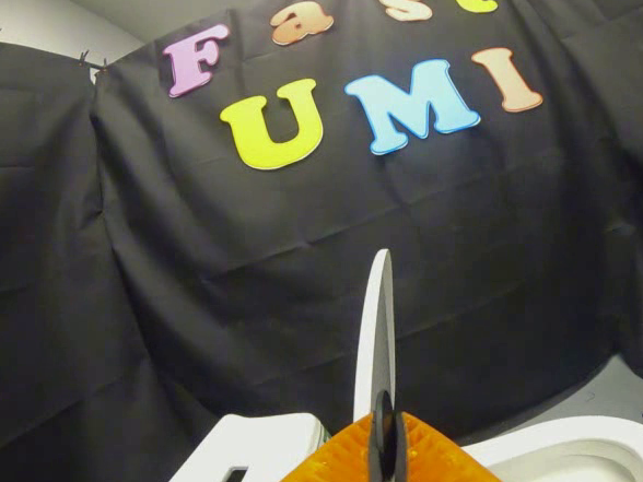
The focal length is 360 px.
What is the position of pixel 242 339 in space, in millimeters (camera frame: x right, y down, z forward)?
(-235, 313, 973)

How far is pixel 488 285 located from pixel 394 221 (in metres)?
0.34

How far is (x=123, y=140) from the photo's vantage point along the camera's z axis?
1.08 meters

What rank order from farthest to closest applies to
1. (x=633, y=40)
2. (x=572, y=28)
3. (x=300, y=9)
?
(x=300, y=9) → (x=572, y=28) → (x=633, y=40)

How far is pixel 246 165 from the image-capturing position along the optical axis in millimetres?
1055

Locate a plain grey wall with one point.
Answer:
[35, 19]

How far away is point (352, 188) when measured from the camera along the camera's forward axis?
0.99 m

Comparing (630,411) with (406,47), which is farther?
(406,47)

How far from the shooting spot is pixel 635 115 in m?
0.72

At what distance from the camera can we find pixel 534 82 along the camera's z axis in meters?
0.95

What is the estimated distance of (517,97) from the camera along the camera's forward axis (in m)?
0.95

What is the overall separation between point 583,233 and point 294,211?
0.90 meters

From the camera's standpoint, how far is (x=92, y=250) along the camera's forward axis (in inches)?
37.31

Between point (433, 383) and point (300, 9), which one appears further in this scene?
point (300, 9)

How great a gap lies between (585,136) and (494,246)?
0.56 metres

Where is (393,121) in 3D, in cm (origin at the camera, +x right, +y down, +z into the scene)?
(19.7, -40.9, 99.6)

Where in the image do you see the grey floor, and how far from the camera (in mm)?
(626, 389), 740 mm

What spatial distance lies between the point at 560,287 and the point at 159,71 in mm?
1669

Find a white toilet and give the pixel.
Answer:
(593, 471)

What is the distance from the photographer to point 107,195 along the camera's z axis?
3.540 feet
